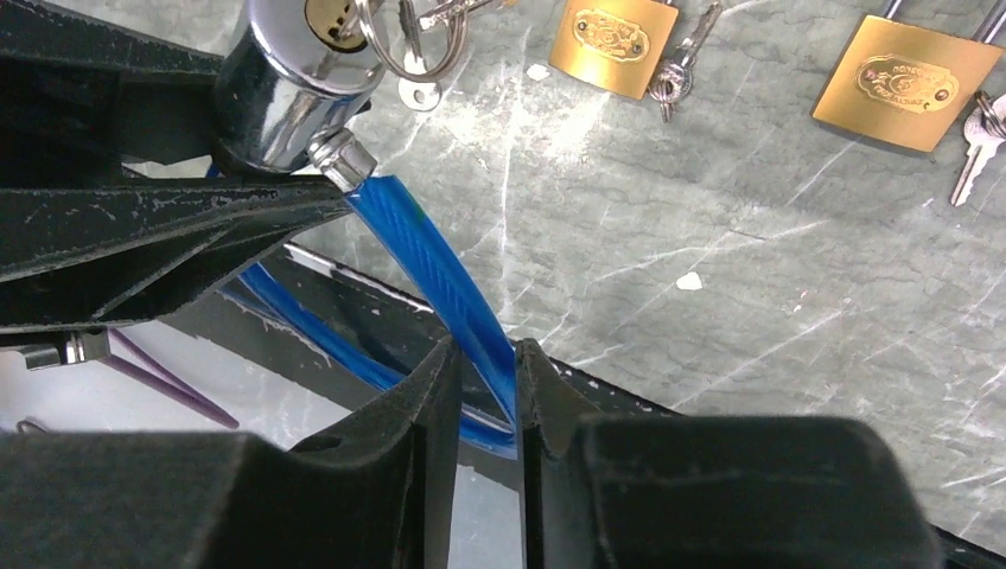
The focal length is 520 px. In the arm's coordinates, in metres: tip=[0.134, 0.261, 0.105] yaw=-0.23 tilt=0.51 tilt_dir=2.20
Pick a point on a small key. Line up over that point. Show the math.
Small key: pixel (982, 141)
Spot straight below the gripper: (585, 220)
Error right in the picture ≈ 0.124 m
Error up in the picture ≈ 0.048 m
Picture right, in the arm's axes = (cos(yaw), sin(yaw)) = (cos(-0.23), sin(-0.23)) = (0.974, -0.228)
Picture up, in the arm's axes = (-sin(yaw), cos(yaw)) = (0.228, 0.974)
Move = error right × picture right + error up × picture up = 0.124 × (0.974, -0.228) + 0.048 × (0.228, 0.974) = (0.132, 0.018) m
Target = tip + move = (0.134, 0.261) + (0.132, 0.018) = (0.266, 0.279) m
Length of the move = √(0.132² + 0.018²) = 0.133 m
Lined up already (within 0.02 m)? 0.133 ≥ 0.02, so no
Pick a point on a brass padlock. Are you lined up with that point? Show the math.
Brass padlock: pixel (612, 34)
Spot straight below the gripper: (585, 220)
Error right in the picture ≈ 0.008 m
Error up in the picture ≈ 0.075 m
Picture right, in the arm's axes = (cos(yaw), sin(yaw)) = (cos(-0.23), sin(-0.23)) = (0.974, -0.228)
Picture up, in the arm's axes = (-sin(yaw), cos(yaw)) = (0.228, 0.974)
Move = error right × picture right + error up × picture up = 0.008 × (0.974, -0.228) + 0.075 × (0.228, 0.974) = (0.025, 0.071) m
Target = tip + move = (0.134, 0.261) + (0.025, 0.071) = (0.159, 0.332) m
Length of the move = √(0.025² + 0.071²) = 0.075 m
Lined up (within 0.02 m)? 0.075 ≥ 0.02, so no
